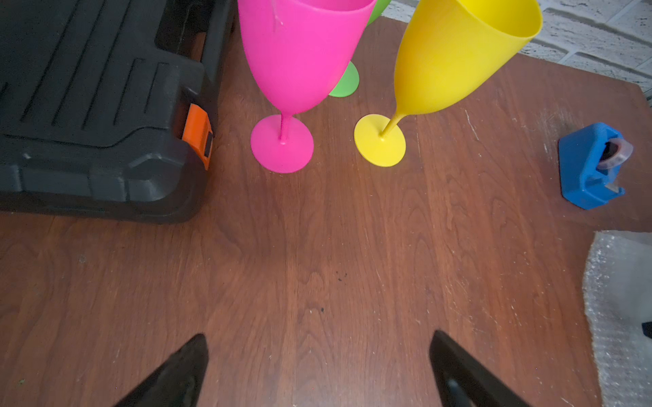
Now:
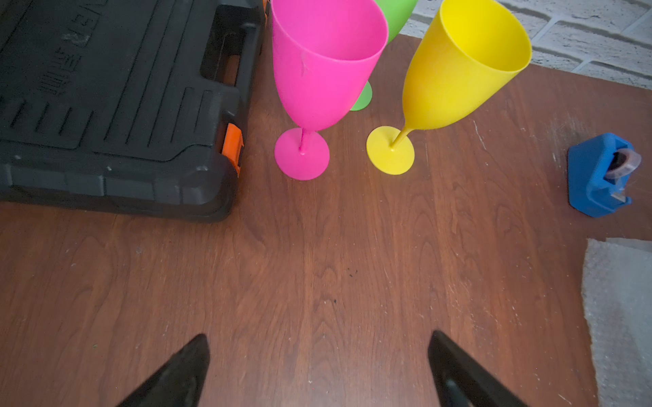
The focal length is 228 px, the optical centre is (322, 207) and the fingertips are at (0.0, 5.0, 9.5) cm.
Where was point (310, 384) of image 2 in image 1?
out of view
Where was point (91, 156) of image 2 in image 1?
[3, 141]
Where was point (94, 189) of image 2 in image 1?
[7, 183]
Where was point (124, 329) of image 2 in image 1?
[61, 358]
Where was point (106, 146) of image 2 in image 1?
[24, 128]
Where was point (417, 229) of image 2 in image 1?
[410, 225]
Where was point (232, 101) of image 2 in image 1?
[195, 78]
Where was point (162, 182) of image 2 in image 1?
[101, 173]
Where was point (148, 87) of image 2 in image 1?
[85, 56]
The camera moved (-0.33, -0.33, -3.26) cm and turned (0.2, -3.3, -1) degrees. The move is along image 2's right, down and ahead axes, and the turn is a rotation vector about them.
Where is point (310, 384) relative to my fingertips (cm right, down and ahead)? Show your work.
Match in image 1: out of view, so can't triangulate
Depth ≈ 23.4 cm
Right of the camera ≈ -1.2 cm
Down from the camera ≈ 17.0 cm
From the fingertips = (right, down, depth) - fingertips = (-1.2, 17.0, 23.4) - (0.0, 5.0, 9.5) = (-1.2, 12.0, 13.9) cm
Is that point where the fingertips would close? no
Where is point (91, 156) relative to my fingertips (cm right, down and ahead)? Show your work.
Match in image 1: (3, 141)
Lens distortion: small
Corrected for the turn = (3, 141) rotated by (-0.2, 3.3, 1) degrees = (40, 142)
Disparity in x = 40 - 91 = -51 px
Pixels from centre = 40 - 322 = -282 px
Depth = (focal length * move right - pixels from centre * move ahead) / disparity = (228 * (-0.33) - (-282) * (-3.26)) / (-51) = (-75.24 - 919.32) / (-51) = -994.56 / (-51) = 19.5 cm
Right of the camera ≈ -19.8 cm
Down from the camera ≈ -4.1 cm
From the fingertips = (right, down, depth) - fingertips = (-19.8, -4.1, 19.5) - (0.0, 5.0, 9.5) = (-19.8, -9.1, 10.0) cm
Is that point where the fingertips would close? no
